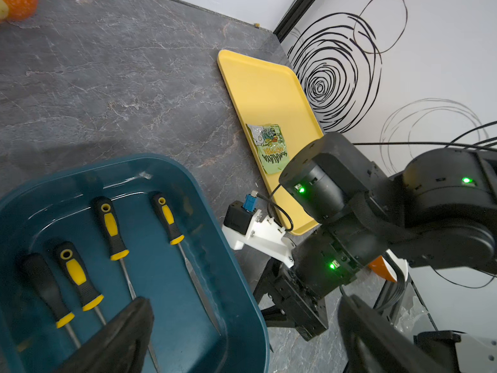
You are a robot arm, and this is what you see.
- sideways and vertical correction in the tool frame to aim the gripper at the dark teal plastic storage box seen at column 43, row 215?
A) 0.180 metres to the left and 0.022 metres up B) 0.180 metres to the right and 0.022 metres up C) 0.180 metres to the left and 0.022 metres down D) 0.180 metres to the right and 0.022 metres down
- C
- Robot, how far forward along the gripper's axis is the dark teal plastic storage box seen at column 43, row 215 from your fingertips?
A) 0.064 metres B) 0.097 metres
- B
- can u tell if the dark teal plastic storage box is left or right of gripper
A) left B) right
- A
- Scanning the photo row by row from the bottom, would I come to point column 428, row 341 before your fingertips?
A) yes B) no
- A
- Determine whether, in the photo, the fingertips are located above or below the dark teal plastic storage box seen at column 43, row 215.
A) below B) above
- A
